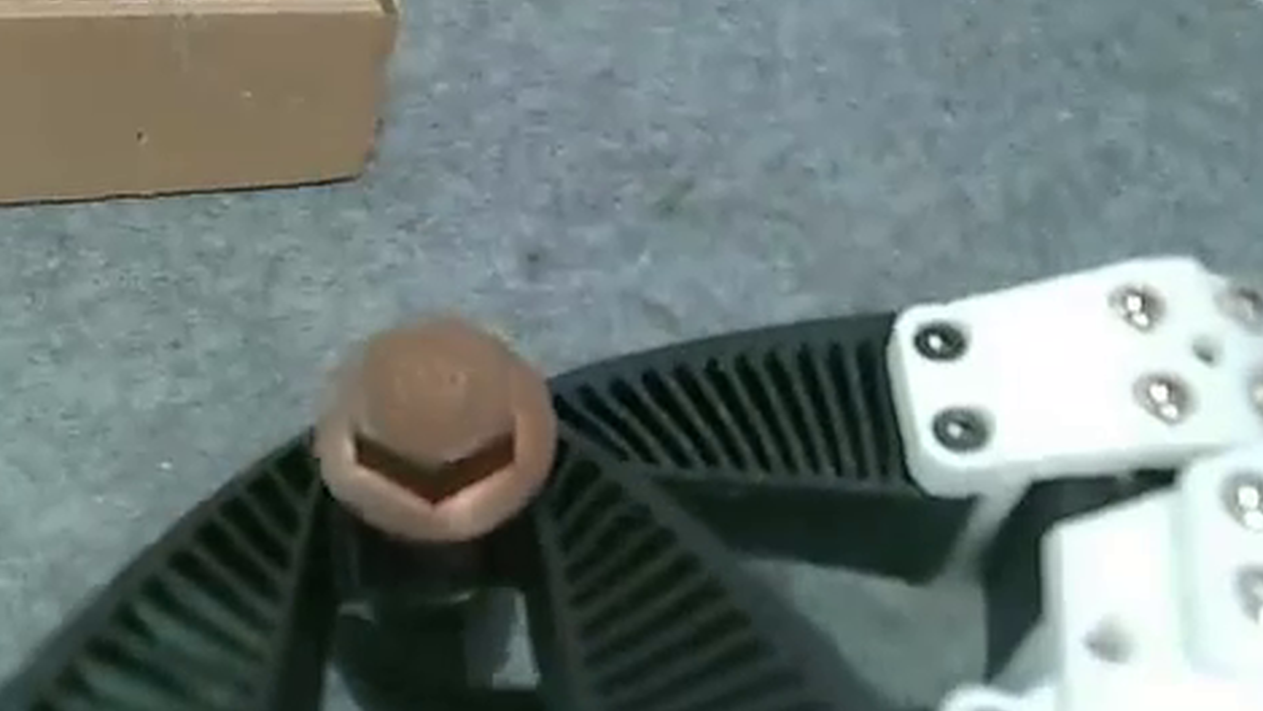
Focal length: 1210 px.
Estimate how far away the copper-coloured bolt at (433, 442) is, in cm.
10.4
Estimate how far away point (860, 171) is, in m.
0.453
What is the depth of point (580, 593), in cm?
9.5
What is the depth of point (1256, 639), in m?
0.097
